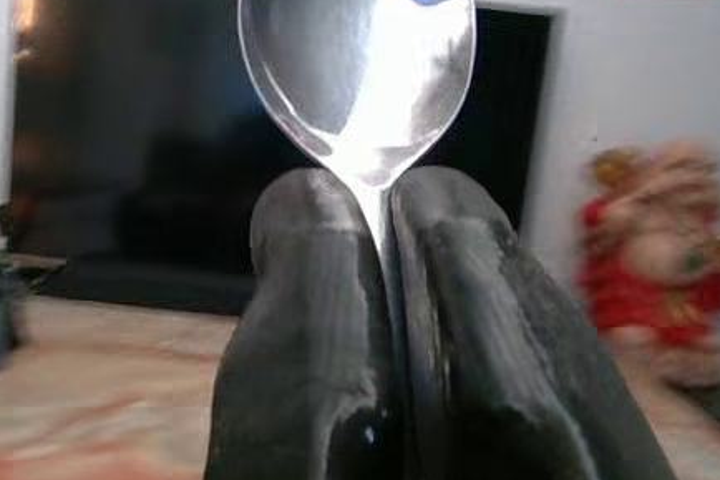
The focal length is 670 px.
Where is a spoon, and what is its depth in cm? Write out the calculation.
Pixel: (360, 24)
Endpoints: (263, 99), (458, 109)
Size in the image = √((458 - 263)² + (109 - 99)²) = 195 px
Actual size ≈ 3.1 cm
Depth = focal length × actual size / size in the image = 670 × 3.1 / 195 = 10.7 cm
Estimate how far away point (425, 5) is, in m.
0.112
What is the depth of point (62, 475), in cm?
44.9
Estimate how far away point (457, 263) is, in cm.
6.8
